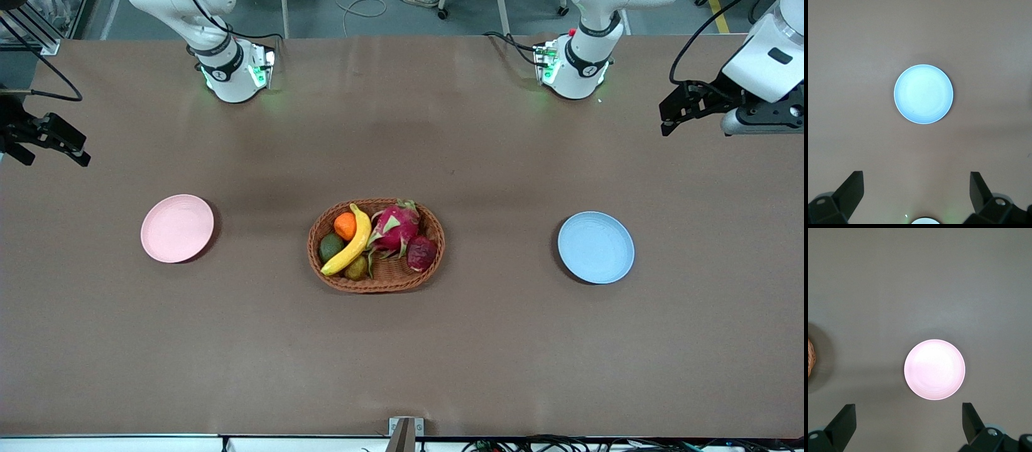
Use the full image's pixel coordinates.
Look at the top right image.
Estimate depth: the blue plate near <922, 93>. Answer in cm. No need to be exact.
62
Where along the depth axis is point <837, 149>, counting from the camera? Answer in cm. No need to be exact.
71
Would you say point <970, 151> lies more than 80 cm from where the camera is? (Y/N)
N
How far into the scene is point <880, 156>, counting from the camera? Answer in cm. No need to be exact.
69
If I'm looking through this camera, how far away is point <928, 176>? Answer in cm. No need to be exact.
68
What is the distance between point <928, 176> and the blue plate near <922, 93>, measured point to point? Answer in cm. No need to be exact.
31
